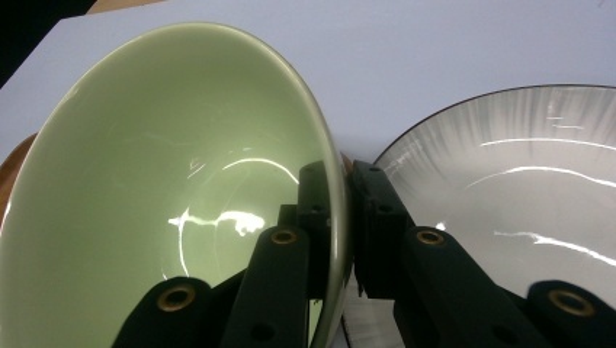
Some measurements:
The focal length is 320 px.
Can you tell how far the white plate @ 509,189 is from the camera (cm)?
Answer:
16.3
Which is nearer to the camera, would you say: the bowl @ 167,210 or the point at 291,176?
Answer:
point at 291,176
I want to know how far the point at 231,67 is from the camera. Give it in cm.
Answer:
10.0
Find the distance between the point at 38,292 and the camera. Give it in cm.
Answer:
10.9
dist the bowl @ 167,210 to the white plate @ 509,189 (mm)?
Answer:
177
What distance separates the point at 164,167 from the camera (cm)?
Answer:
15.5
